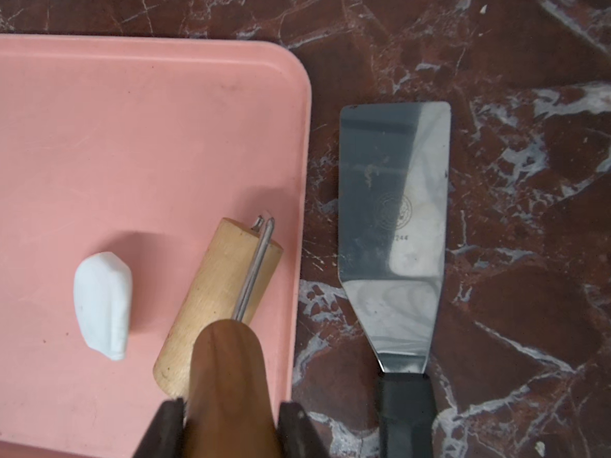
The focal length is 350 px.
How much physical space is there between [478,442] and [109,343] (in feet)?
0.753

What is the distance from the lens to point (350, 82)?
0.239 meters

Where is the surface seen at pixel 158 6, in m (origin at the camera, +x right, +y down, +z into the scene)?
(-0.105, -0.148, 0.227)

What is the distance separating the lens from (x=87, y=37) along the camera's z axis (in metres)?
0.208

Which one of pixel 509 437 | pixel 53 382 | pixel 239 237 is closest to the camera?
pixel 239 237

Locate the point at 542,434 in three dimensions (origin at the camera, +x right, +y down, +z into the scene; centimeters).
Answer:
(13.3, 11.2, 24.4)

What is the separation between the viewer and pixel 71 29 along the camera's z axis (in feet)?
0.719

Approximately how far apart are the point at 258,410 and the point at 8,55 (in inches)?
11.37

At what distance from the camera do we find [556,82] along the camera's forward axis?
0.831ft

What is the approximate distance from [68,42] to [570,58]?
0.325m

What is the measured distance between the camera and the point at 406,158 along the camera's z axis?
8.98 inches

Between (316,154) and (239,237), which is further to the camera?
(316,154)

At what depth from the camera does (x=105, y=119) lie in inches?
8.52

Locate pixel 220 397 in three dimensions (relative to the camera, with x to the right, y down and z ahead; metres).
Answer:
(-0.019, 0.035, 0.077)

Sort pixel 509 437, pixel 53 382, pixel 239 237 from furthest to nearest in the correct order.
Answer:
pixel 509 437 → pixel 53 382 → pixel 239 237

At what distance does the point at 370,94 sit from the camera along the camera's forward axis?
24.1cm

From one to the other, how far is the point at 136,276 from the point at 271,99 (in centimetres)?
14.2

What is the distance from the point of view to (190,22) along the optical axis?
22.9cm

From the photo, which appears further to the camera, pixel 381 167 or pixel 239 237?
pixel 381 167

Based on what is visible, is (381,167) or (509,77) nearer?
(381,167)

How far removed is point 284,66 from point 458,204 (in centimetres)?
13.7

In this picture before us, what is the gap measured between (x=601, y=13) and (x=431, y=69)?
10.5 centimetres

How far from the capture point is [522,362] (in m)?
0.244
